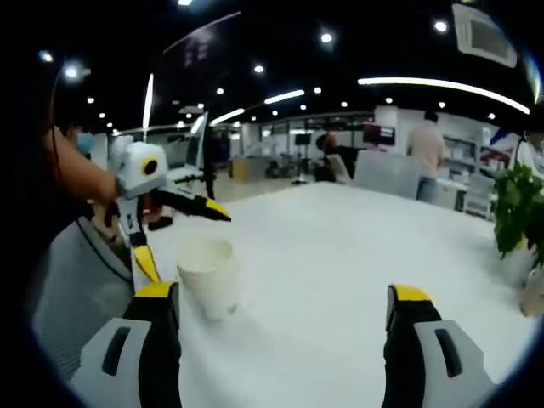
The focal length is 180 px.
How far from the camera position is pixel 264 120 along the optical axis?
5605mm

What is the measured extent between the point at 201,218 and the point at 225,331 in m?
0.47

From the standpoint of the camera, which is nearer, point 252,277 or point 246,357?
point 246,357

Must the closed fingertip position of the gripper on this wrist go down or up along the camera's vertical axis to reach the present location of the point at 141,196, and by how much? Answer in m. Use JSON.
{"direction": "up", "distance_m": 0.069}

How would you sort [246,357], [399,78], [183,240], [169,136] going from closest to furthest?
[246,357] → [183,240] → [399,78] → [169,136]

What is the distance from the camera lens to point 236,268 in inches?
7.65

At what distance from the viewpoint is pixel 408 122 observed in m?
3.65

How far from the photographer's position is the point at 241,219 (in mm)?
592

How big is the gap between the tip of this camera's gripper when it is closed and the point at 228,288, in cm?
9.8

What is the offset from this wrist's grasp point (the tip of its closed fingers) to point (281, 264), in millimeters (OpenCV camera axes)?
(-9, 63, 227)

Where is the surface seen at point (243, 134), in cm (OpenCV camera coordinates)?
(-125.4, -244.0, 569.7)

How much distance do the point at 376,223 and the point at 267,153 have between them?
5.72 meters

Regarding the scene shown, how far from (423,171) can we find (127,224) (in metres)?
2.41

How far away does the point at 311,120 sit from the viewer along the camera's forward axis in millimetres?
5710

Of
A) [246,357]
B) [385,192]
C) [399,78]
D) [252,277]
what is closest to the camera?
[246,357]

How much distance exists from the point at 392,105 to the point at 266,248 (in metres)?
5.48

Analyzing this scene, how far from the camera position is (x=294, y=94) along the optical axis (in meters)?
3.97

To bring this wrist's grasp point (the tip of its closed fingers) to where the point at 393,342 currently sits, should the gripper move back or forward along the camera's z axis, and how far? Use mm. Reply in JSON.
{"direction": "back", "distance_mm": 75}

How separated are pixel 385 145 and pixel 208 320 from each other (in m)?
3.25

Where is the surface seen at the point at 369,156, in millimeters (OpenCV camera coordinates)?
(585, -328, 1056)

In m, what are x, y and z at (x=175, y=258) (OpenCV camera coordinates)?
(-0.240, 0.119, 0.349)

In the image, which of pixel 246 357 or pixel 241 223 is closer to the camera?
pixel 246 357

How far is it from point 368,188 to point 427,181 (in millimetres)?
1326

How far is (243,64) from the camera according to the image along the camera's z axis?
2662 millimetres

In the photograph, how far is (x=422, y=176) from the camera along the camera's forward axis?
5.339ft

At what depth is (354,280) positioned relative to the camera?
11.70 inches

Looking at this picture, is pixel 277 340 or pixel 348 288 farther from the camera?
pixel 348 288
